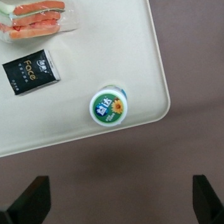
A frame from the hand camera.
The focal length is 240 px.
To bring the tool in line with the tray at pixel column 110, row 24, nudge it left.
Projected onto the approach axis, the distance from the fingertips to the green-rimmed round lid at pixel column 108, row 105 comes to 18.7 cm.
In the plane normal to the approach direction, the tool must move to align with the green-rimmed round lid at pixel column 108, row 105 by 3.3 cm left and 1.3 cm up.
